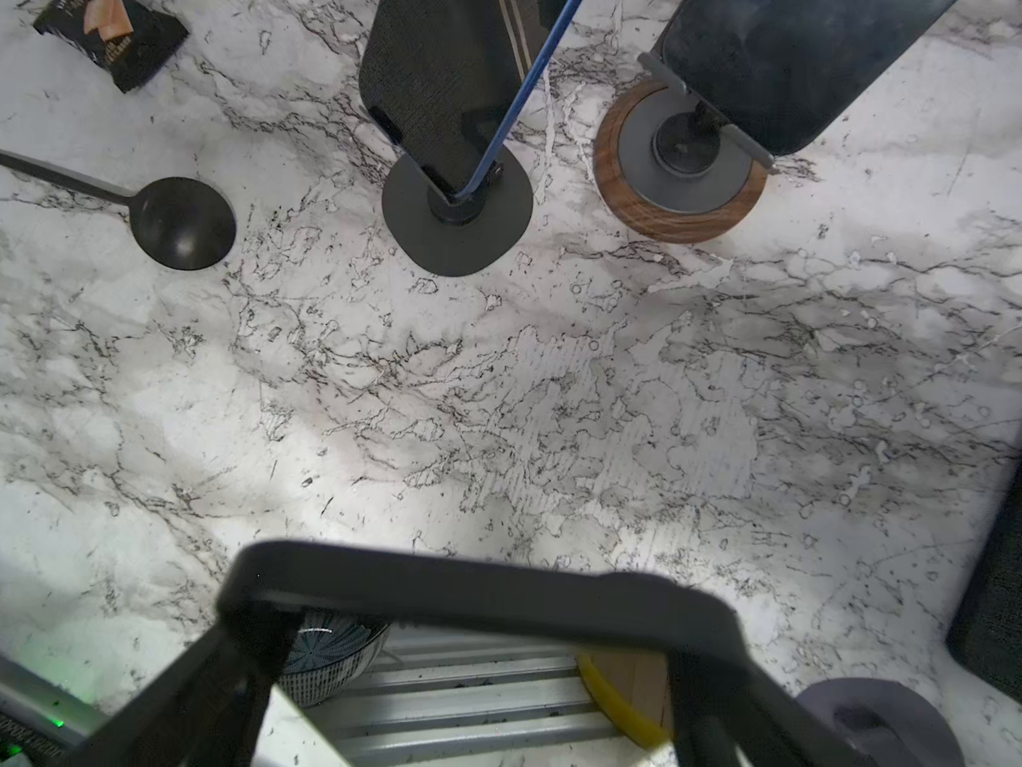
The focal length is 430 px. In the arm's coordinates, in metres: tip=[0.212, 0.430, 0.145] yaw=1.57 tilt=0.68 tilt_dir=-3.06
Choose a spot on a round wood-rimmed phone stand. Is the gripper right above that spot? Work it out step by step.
Round wood-rimmed phone stand: at (674, 201)
Spot straight below the gripper: (489, 535)
Gap right in the image: about 0.103 m
Gap up in the image: about 0.166 m
Image right, in the arm's axes = (cos(yaw), sin(yaw)) = (cos(1.57), sin(1.57)) = (0.001, 1.000)
Image up, in the arm's axes = (-sin(yaw), cos(yaw)) = (-1.000, 0.001)
Move = gap right * image right + gap up * image up = 0.103 * (0.001, 1.000) + 0.166 * (-1.000, 0.001) = (-0.166, 0.103) m
New position = tip + move = (0.212, 0.430) + (-0.166, 0.103) = (0.046, 0.533) m
Distance to move = sqrt((-0.166)^2 + 0.103^2) = 0.195 m
Lined up (within 0.02 m)? 0.195 >= 0.02, so no
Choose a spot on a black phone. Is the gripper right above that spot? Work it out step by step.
Black phone: at (776, 59)
Spot straight below the gripper: (489, 535)
Gap right in the image: about 0.112 m
Gap up in the image: about 0.172 m
Image right, in the arm's axes = (cos(yaw), sin(yaw)) = (cos(1.57), sin(1.57)) = (0.001, 1.000)
Image up, in the arm's axes = (-sin(yaw), cos(yaw)) = (-1.000, 0.001)
Move = gap right * image right + gap up * image up = 0.112 * (0.001, 1.000) + 0.172 * (-1.000, 0.001) = (-0.172, 0.112) m
New position = tip + move = (0.212, 0.430) + (-0.172, 0.112) = (0.040, 0.542) m
Distance to move = sqrt((-0.172)^2 + 0.112^2) = 0.205 m
Lined up (within 0.02 m)? 0.205 >= 0.02, so no
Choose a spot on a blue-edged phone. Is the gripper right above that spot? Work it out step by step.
Blue-edged phone: at (457, 57)
Spot straight below the gripper: (489, 535)
Gap right in the image: about -0.008 m
Gap up in the image: about 0.170 m
Image right, in the arm's axes = (cos(yaw), sin(yaw)) = (cos(1.57), sin(1.57)) = (0.001, 1.000)
Image up, in the arm's axes = (-sin(yaw), cos(yaw)) = (-1.000, 0.001)
Move = gap right * image right + gap up * image up = -0.008 * (0.001, 1.000) + 0.170 * (-1.000, 0.001) = (-0.170, -0.008) m
New position = tip + move = (0.212, 0.430) + (-0.170, -0.008) = (0.042, 0.422) m
Distance to move = sqrt((-0.170)^2 + (-0.008)^2) = 0.170 m
Lined up (within 0.02 m)? 0.170 >= 0.02, so no
